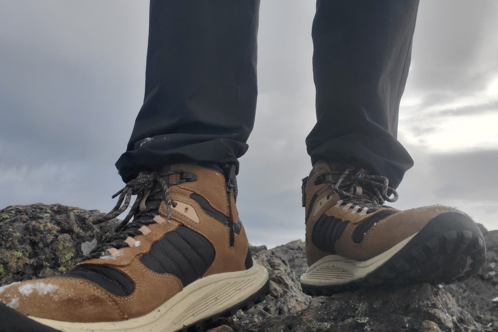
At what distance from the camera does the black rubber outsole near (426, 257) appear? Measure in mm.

557 mm.

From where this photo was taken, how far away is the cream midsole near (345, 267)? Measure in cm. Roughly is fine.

66 cm.

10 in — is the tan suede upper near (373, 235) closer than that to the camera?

No.

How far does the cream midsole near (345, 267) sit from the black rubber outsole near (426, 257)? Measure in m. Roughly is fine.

0.13 m.

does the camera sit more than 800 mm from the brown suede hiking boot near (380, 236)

No.

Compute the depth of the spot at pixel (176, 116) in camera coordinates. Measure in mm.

651 mm.

